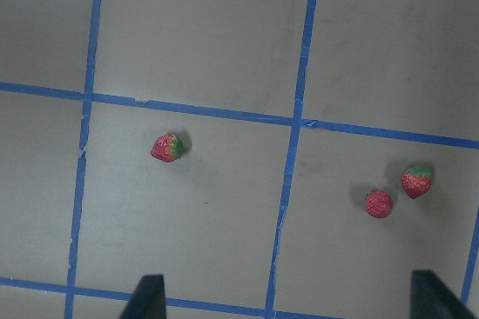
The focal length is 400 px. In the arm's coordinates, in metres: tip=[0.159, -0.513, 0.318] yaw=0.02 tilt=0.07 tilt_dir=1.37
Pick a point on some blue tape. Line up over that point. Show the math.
Blue tape: at (101, 98)
Where the gripper would land: (264, 175)
Offset right in the image ~ -0.186 m
Offset up in the image ~ 0.096 m
Image right, in the arm's axes = (cos(yaw), sin(yaw)) = (cos(0.02), sin(0.02)) = (1.000, 0.020)
Image up, in the arm's axes = (-sin(yaw), cos(yaw)) = (-0.020, 1.000)
Move = offset right * image right + offset up * image up = -0.186 * (1.000, 0.020) + 0.096 * (-0.020, 1.000) = (-0.188, 0.092) m
Goal = tip + move = (0.159, -0.513) + (-0.188, 0.092) = (-0.029, -0.421) m
Length of the move = sqrt((-0.188)**2 + 0.092**2) = 0.209 m
Lined up already (within 0.02 m)? 0.209 >= 0.02, so no
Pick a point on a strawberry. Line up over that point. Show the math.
Strawberry: at (416, 178)
Where the gripper would land: (264, 175)
Offset right in the image ~ 0.170 m
Offset up in the image ~ -0.004 m
Image right, in the arm's axes = (cos(yaw), sin(yaw)) = (cos(0.02), sin(0.02)) = (1.000, 0.020)
Image up, in the arm's axes = (-sin(yaw), cos(yaw)) = (-0.020, 1.000)
Move = offset right * image right + offset up * image up = 0.170 * (1.000, 0.020) + (-0.004) * (-0.020, 1.000) = (0.170, -0.001) m
Goal = tip + move = (0.159, -0.513) + (0.170, -0.001) = (0.329, -0.514) m
Length of the move = sqrt(0.170**2 + (-0.001)**2) = 0.170 m
Lined up already (within 0.02 m)? 0.170 >= 0.02, so no
